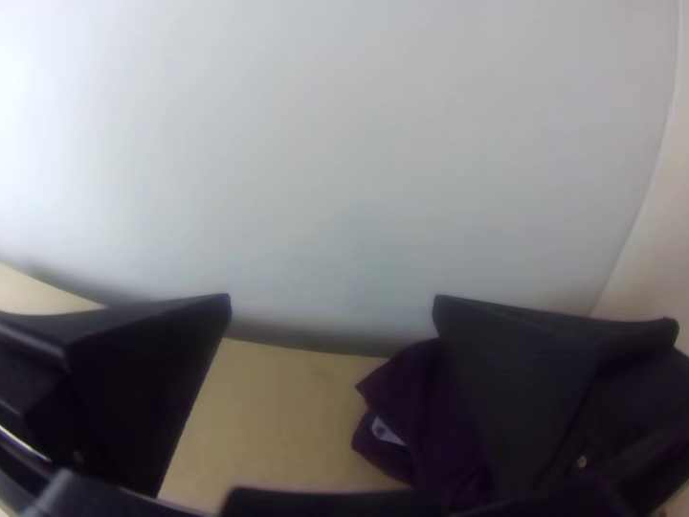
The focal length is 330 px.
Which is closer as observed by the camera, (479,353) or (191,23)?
(479,353)

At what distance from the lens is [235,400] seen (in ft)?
1.333

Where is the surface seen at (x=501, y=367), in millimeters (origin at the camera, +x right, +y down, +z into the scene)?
(38, 28, 71)

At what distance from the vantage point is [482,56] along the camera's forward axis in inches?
14.12

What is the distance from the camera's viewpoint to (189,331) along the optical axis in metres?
0.080

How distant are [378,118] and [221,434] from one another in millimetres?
471

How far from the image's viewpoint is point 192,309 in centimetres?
8.3

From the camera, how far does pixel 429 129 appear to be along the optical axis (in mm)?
424

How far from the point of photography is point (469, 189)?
47.0cm

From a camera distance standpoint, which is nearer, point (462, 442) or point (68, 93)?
point (462, 442)

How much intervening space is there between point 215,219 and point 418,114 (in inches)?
14.16

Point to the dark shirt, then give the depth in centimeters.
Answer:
(402, 388), 33.3 centimeters

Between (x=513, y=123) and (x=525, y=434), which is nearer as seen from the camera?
(x=525, y=434)

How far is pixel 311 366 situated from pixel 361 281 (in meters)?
0.172

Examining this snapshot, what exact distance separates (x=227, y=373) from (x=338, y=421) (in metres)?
0.173

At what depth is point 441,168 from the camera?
454mm

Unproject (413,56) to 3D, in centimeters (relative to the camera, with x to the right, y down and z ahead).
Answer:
(9.5, -26.4, 36.7)

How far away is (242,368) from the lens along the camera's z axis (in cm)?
45.5
